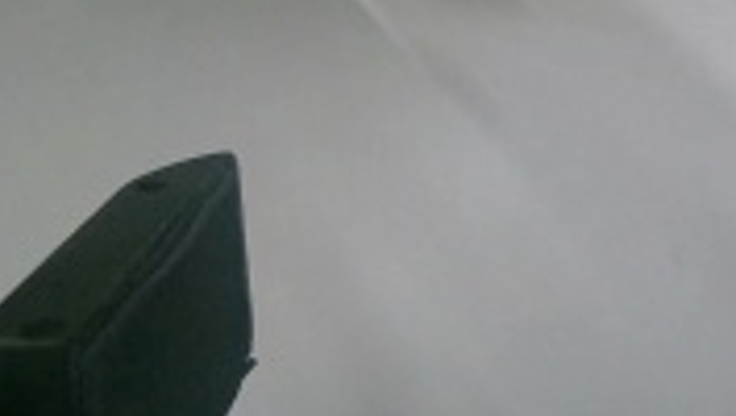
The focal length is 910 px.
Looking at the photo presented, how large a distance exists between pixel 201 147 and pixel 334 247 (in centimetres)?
3.7

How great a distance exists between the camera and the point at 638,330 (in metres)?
0.160

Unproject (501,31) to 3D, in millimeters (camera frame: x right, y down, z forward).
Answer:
(31, -40, 202)

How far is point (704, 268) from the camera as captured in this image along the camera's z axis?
166mm

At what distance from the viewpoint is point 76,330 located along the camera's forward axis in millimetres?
68

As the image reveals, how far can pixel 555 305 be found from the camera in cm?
16.4

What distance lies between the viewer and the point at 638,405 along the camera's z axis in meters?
0.152

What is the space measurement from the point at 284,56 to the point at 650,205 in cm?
8.5

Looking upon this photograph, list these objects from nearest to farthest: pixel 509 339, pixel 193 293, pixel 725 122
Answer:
pixel 193 293, pixel 509 339, pixel 725 122

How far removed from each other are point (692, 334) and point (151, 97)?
0.119 meters

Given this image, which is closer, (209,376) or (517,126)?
(209,376)

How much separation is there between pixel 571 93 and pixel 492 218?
37 mm

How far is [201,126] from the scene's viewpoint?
190 millimetres

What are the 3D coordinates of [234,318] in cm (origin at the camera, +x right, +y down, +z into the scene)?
(-1.3, 1.1, 9.6)

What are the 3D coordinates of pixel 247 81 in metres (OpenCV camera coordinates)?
(-0.025, -0.027, 0.197)

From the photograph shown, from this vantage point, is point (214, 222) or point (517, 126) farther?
point (517, 126)

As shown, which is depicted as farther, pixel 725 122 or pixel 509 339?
pixel 725 122

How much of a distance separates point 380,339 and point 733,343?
63mm

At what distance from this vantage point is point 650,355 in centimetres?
15.7

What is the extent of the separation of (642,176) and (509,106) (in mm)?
32

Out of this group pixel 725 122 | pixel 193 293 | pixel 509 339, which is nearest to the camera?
pixel 193 293

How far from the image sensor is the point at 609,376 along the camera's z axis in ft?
0.511

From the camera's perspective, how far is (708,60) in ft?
0.640
